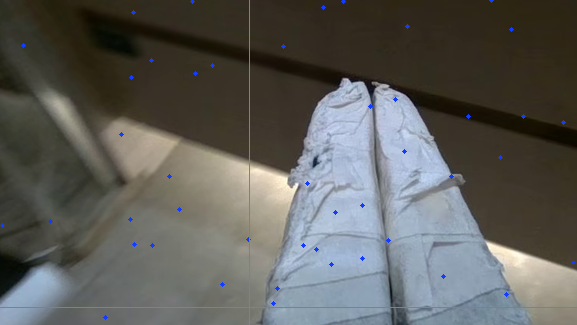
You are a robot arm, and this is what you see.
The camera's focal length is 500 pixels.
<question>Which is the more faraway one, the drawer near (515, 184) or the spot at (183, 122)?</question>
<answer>The spot at (183, 122).</answer>
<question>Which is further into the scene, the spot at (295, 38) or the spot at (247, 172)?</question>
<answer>The spot at (247, 172).</answer>
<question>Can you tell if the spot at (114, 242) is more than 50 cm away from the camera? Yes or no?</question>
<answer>Yes.</answer>
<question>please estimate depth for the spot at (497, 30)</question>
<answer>46.8 cm.</answer>
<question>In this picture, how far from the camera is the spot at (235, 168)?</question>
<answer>114.3 cm.</answer>
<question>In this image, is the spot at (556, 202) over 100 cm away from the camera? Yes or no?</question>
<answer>No.</answer>
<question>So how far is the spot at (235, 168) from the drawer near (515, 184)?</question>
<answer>66.0 cm.</answer>
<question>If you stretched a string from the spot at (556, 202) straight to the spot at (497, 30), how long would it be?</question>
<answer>27.7 cm.</answer>
